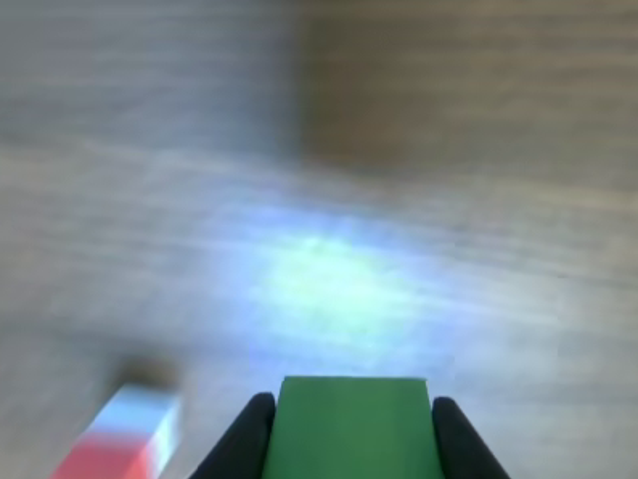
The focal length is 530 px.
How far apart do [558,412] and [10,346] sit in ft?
0.720

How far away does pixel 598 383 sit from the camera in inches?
7.72

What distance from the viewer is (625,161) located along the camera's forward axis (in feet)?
0.574

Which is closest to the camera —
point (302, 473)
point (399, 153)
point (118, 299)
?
point (302, 473)

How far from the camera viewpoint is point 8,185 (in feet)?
0.642

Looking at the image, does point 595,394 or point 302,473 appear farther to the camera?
point 595,394

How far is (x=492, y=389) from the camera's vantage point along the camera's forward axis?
20.0cm

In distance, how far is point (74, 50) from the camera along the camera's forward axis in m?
0.183

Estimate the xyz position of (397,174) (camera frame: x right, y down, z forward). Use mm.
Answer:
(28, -23, 183)

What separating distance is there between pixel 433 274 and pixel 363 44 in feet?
0.271

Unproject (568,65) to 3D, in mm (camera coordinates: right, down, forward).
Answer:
(81, -57, 169)

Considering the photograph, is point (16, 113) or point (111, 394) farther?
point (111, 394)

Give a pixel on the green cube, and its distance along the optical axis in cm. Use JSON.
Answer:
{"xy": [352, 449], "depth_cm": 7.8}

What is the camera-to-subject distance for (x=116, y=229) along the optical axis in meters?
0.196

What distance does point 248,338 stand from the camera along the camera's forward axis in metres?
0.203

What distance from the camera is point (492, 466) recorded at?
0.073 metres

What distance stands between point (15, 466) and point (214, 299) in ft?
0.401

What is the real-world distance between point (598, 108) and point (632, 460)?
0.143m
